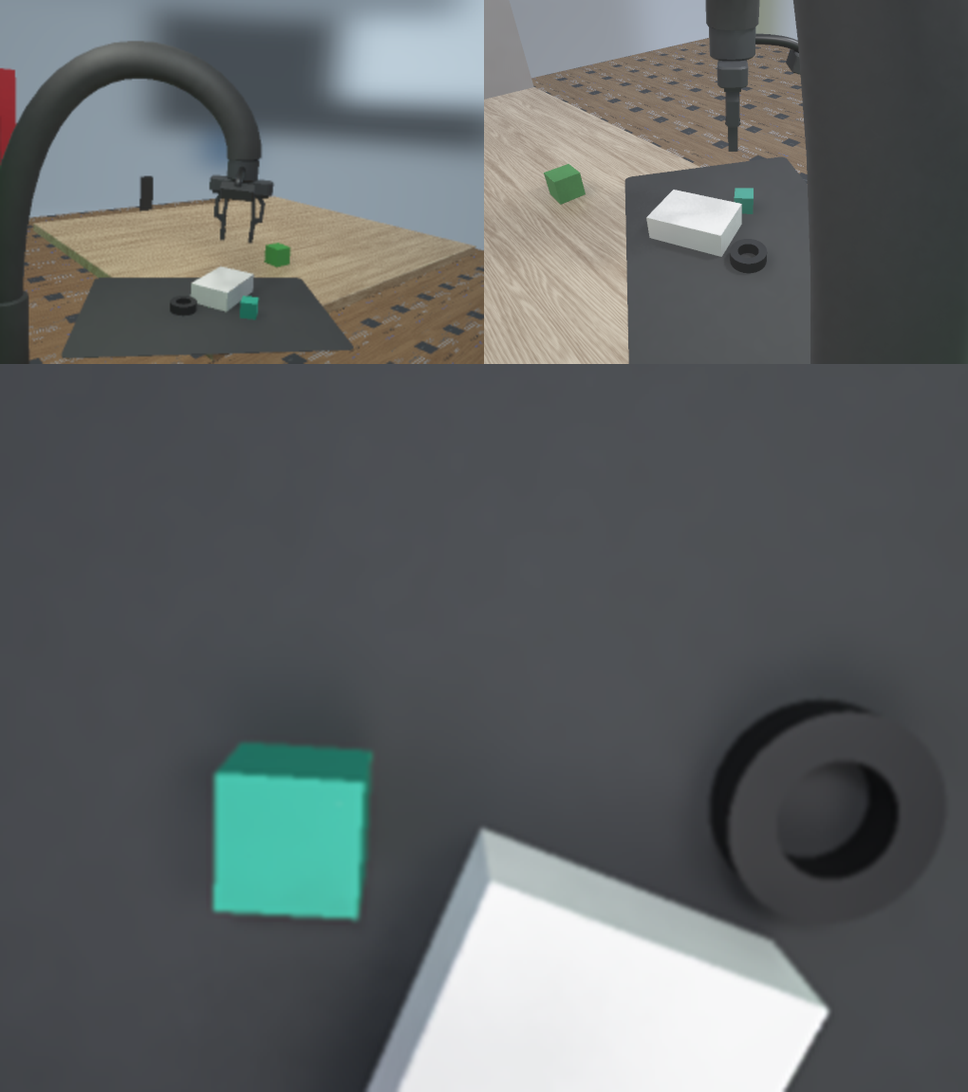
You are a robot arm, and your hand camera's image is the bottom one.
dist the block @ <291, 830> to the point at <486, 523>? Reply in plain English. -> They're about 3.6 in apart.
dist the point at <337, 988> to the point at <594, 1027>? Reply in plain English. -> They're about 3.1 in apart.
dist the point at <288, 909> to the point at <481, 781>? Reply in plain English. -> They're about 2.5 in apart.
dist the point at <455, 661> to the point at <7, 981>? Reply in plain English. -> They're about 6.0 in apart.
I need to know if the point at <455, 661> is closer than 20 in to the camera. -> yes
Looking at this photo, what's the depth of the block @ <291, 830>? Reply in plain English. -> Maybe 9.2 in.
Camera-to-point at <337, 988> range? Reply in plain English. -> Its depth is about 10.9 in.
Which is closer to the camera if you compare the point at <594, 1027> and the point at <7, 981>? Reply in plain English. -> The closer one is the point at <594, 1027>.
